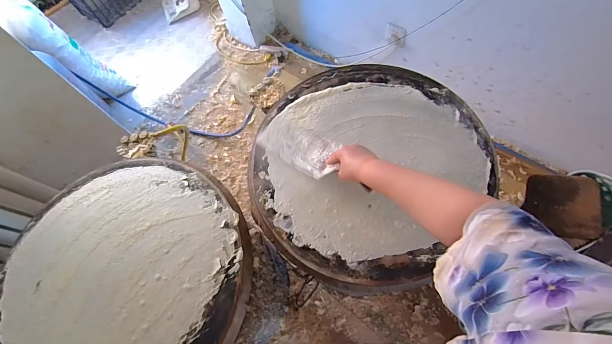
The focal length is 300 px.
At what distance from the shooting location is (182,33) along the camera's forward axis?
2.016 m

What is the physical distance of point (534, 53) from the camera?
3.436ft

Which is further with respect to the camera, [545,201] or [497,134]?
[497,134]

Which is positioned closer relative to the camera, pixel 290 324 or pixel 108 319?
pixel 108 319

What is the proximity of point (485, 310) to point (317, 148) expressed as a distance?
0.516 metres

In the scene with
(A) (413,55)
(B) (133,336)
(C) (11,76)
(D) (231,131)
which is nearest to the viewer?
(B) (133,336)

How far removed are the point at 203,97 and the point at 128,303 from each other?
1360 millimetres

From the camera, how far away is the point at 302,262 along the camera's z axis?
65.2cm

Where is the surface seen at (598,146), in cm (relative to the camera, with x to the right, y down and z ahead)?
(111.6, -9.6, 115.3)

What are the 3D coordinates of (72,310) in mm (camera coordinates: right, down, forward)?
(-500, 296, 647)

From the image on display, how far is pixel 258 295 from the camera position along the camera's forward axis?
0.838m

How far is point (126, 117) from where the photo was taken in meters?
1.723

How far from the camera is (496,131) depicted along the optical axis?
1.402 m

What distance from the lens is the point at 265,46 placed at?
5.896 ft

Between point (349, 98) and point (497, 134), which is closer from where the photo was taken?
point (349, 98)

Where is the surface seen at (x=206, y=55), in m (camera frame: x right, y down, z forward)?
(-0.631, -0.741, 1.917)

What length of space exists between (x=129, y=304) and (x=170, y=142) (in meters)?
1.189

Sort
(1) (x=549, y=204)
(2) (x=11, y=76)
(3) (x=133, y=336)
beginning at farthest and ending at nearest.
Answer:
(2) (x=11, y=76), (1) (x=549, y=204), (3) (x=133, y=336)

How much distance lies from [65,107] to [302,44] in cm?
124.3

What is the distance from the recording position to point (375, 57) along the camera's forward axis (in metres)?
1.499

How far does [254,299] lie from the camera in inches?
31.53

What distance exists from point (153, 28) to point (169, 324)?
2.068 meters

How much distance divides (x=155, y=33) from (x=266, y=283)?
1915 mm
